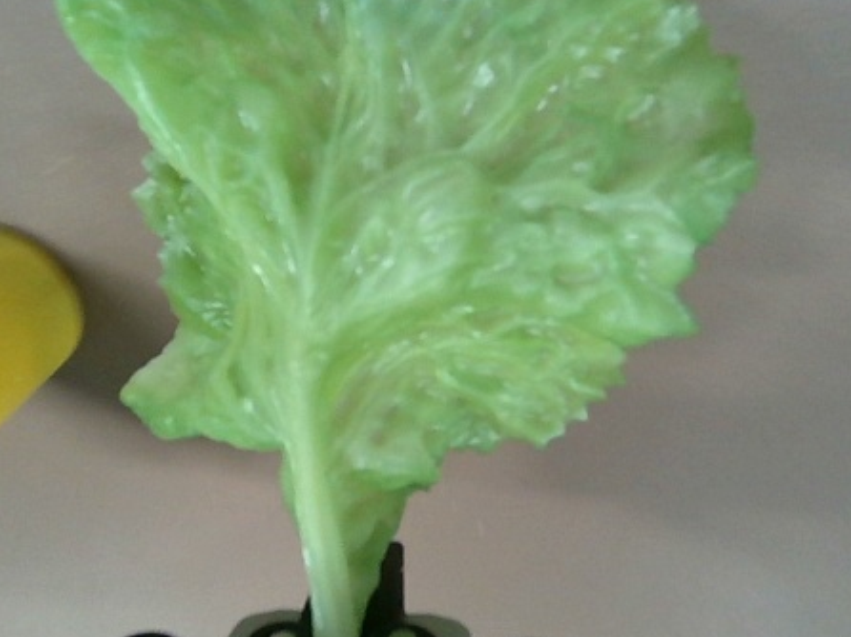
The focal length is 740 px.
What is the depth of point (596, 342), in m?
0.126
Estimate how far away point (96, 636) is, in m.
0.292
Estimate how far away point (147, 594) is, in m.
0.275
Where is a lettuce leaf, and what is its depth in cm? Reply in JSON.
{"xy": [413, 182], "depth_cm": 11.8}
